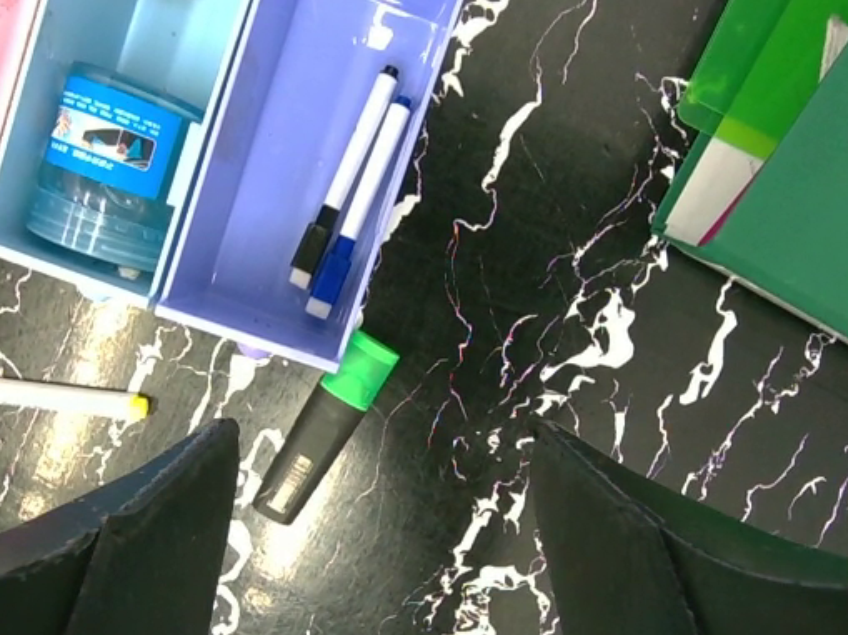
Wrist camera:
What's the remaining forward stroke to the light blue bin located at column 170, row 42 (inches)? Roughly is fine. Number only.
9
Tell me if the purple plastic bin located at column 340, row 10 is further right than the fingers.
nope
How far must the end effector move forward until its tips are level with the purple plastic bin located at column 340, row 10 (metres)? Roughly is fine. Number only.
0.24
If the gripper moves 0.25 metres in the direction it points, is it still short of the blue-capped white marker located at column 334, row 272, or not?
nope
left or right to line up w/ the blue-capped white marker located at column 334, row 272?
left
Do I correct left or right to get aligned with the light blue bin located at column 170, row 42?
left
